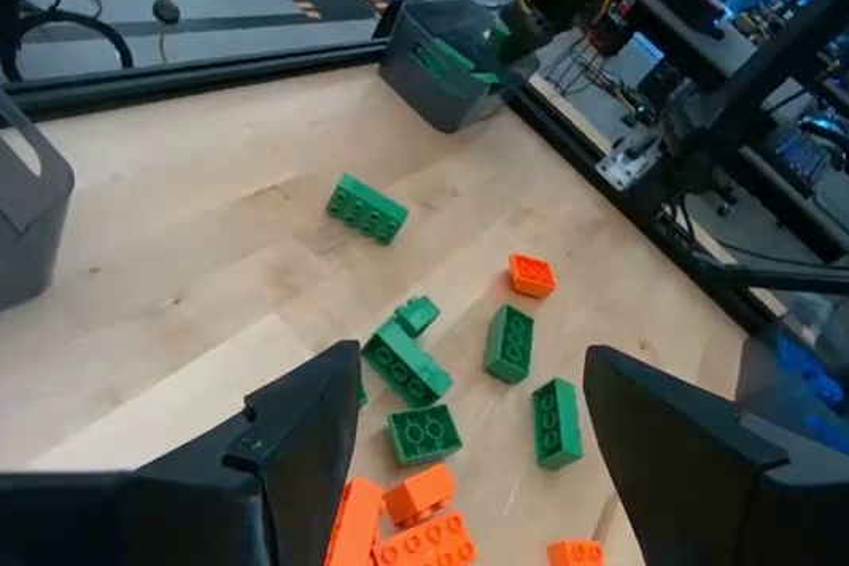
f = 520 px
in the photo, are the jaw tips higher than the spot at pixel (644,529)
yes
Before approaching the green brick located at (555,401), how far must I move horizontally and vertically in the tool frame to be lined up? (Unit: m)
0.094 m right, then 0.173 m down
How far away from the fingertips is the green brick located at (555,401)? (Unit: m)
0.325 m
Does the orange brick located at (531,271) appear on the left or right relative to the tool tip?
right
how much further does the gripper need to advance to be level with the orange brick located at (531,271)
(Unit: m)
0.387 m
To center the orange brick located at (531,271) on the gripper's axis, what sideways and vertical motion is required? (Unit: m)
0.094 m right, then 0.105 m down
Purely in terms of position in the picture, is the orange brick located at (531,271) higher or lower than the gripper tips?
higher
